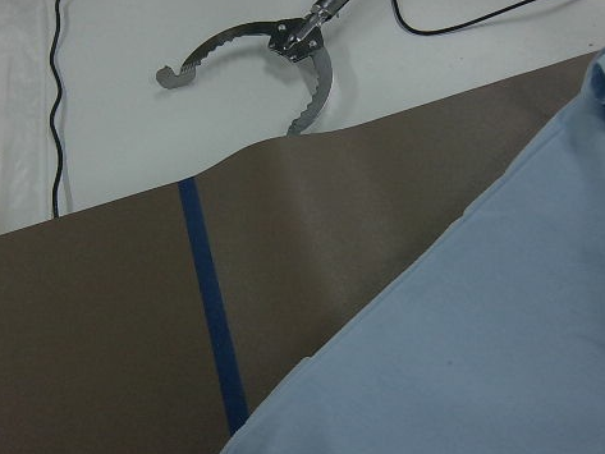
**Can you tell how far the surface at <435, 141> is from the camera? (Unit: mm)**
331 millimeters

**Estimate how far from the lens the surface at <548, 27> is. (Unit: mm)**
509 millimeters

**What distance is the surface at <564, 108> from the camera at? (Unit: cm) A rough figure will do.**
32 centimeters

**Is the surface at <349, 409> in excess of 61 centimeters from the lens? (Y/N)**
N

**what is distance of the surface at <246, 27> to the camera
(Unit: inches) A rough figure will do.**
21 inches

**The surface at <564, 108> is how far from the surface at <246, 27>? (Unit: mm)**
302 millimeters

